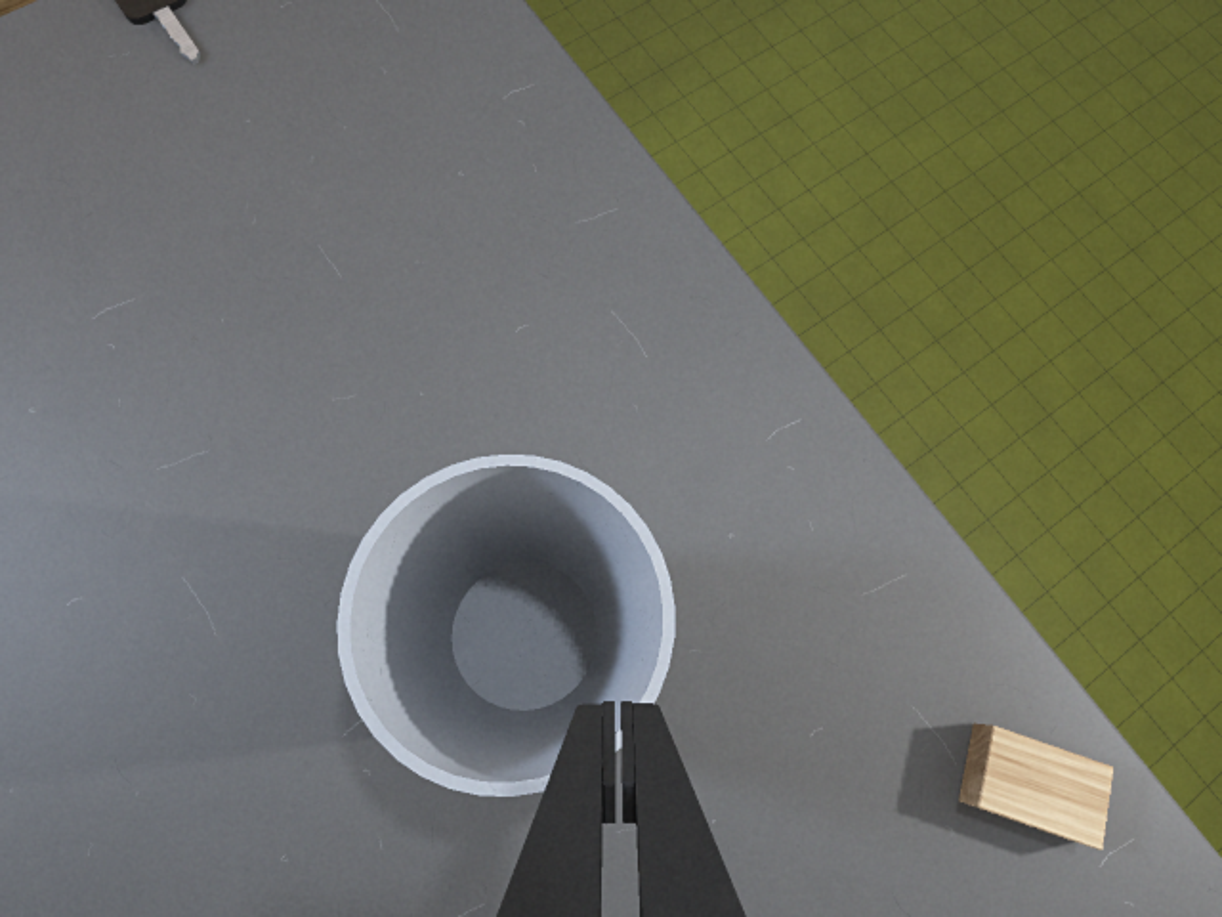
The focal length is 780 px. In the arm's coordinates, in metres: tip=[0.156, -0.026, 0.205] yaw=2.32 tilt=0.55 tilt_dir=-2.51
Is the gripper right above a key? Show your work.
Key: at (167, 20)
Spot straight below the gripper: (590, 697)
Offset right in the picture ~ -0.179 m
Offset up in the picture ~ 0.280 m
Picture right, in the arm's axes = (cos(yaw), sin(yaw)) = (cos(2.32), sin(2.32)) = (-0.681, 0.732)
Picture up, in the arm's axes = (-sin(yaw), cos(yaw)) = (-0.732, -0.681)
Move = offset right * picture right + offset up * picture up = -0.179 * (-0.681, 0.732) + 0.280 * (-0.732, -0.681) = (-0.083, -0.322) m
Goal = tip + move = (0.156, -0.026) + (-0.083, -0.322) = (0.073, -0.348) m
Distance to move = sqrt((-0.083)**2 + (-0.322)**2) = 0.333 m
Lined up (within 0.02 m)? 0.333 >= 0.02, so no
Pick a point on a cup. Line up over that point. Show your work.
Cup: at (501, 619)
Spot straight below the gripper: (590, 697)
Offset right in the picture ~ -0.031 m
Offset up in the picture ~ 0.026 m
Picture right, in the arm's axes = (cos(yaw), sin(yaw)) = (cos(2.32), sin(2.32)) = (-0.681, 0.732)
Picture up, in the arm's axes = (-sin(yaw), cos(yaw)) = (-0.732, -0.681)
Move = offset right * picture right + offset up * picture up = -0.031 * (-0.681, 0.732) + 0.026 * (-0.732, -0.681) = (0.002, -0.040) m
Goal = tip + move = (0.156, -0.026) + (0.002, -0.040) = (0.158, -0.066) m
Distance to move = sqrt(0.002**2 + (-0.040)**2) = 0.040 m
Lined up already (within 0.02 m)? 0.040 >= 0.02, so no
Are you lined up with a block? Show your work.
Block: at (1037, 784)
Spot straight below the gripper: (590, 697)
Offset right in the picture ~ 0.151 m
Offset up in the picture ~ -0.031 m
Picture right, in the arm's axes = (cos(yaw), sin(yaw)) = (cos(2.32), sin(2.32)) = (-0.681, 0.732)
Picture up, in the arm's axes = (-sin(yaw), cos(yaw)) = (-0.732, -0.681)
Move = offset right * picture right + offset up * picture up = 0.151 * (-0.681, 0.732) + (-0.031) * (-0.732, -0.681) = (-0.080, 0.132) m
Goal = tip + move = (0.156, -0.026) + (-0.080, 0.132) = (0.076, 0.106) m
Distance to move = sqrt((-0.080)**2 + 0.132**2) = 0.154 m
Lined up (within 0.02 m)? 0.154 >= 0.02, so no
